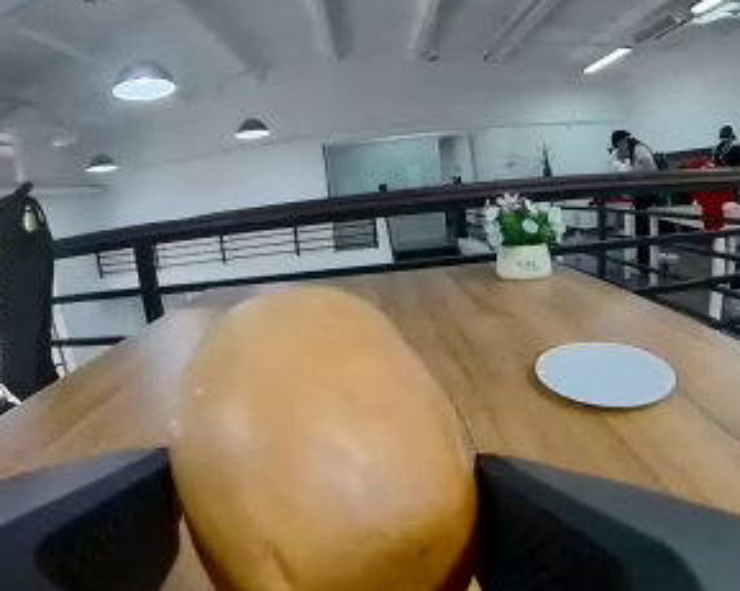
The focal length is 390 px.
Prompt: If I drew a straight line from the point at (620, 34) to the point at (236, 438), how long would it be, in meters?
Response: 6.5 metres

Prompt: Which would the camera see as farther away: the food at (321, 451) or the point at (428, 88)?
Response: The point at (428, 88)

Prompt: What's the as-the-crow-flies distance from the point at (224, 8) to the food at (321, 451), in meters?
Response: 5.5 metres

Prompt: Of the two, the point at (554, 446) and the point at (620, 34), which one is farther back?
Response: The point at (620, 34)

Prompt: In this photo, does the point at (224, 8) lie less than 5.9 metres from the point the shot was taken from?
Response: Yes

